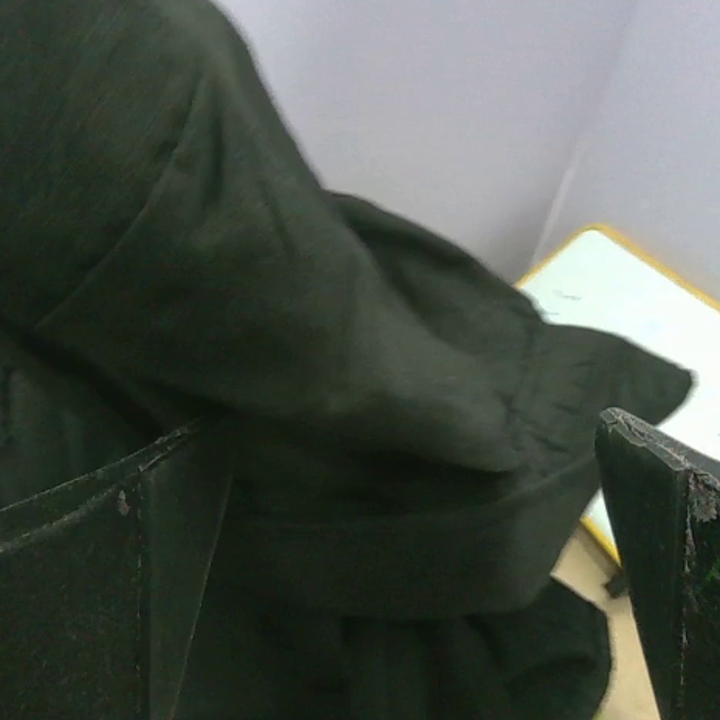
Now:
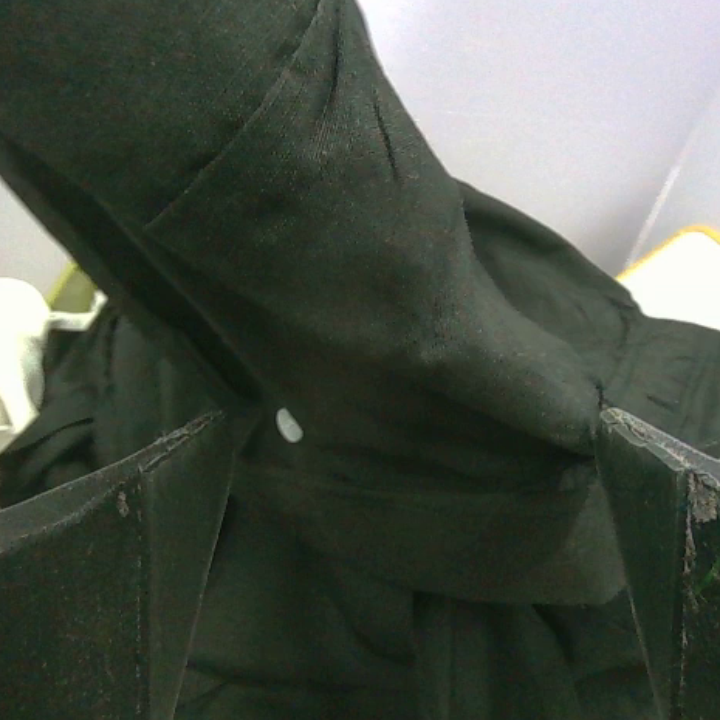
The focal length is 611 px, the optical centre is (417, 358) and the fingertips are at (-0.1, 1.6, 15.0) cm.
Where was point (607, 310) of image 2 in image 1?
[512, 320]
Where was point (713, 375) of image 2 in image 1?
[611, 377]
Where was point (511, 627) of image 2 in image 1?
[443, 641]
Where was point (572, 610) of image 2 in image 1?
[498, 617]
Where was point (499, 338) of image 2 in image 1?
[405, 379]
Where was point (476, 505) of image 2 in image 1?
[399, 526]
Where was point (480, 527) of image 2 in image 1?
[406, 547]
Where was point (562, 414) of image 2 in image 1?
[471, 437]
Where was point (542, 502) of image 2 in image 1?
[461, 517]
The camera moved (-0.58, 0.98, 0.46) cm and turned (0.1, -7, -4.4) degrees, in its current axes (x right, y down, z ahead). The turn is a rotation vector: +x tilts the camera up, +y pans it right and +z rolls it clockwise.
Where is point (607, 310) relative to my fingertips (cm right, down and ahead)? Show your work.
In image 1: (512, 320)
Lens distortion: small
Corrected for the turn = (512, 320) rotated by (-0.1, 7, 4.4) degrees = (593, 331)
Disparity in y = 331 - 310 = 21 px
Pixels from centre = 331 - 358 = -27 px
Depth = (focal length × move down - pixels from centre × move ahead) / disparity = (611 × 0.98 - (-27) × 0.46) / 21 = (598.78 - (-12.42)) / 21 = 611.2 / 21 = 29.1 cm
Right of the camera = (x - centre x) × depth / focal length = (607 - 417) × 29.1 / 611 = 9.0 cm
Down from the camera = (y - centre y) × depth / focal length = (310 - 358) × 29.1 / 611 = -2.3 cm
Offset = (right, down, depth) - fingertips = (9.0, -2.3, 29.1) - (-0.1, 1.6, 15.0) = (9.1, -3.9, 14.1) cm
Would closing now pinch that exact spot? no
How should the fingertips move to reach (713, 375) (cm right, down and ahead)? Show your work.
In image 1: (611, 377)
Lens distortion: small
Corrected for the turn = (611, 377) rotated by (-0.1, 7, 4.4) degrees = (695, 398)
Disparity in y = 398 - 375 = 23 px
Pixels from centre = 398 - 358 = 40 px
Depth = (focal length × move down - pixels from centre × move ahead) / disparity = (611 × 0.98 - 40 × 0.46) / 23 = (598.78 - 18.4) / 23 = 580.38 / 23 = 25.2 cm
Right of the camera = (x - centre x) × depth / focal length = (713 - 417) × 25.2 / 611 = 12.2 cm
Down from the camera = (y - centre y) × depth / focal length = (375 - 358) × 25.2 / 611 = 0.7 cm
Offset = (right, down, depth) - fingertips = (12.2, 0.7, 25.2) - (-0.1, 1.6, 15.0) = (12.3, -0.9, 10.2) cm
Would closing now pinch that exact spot? no
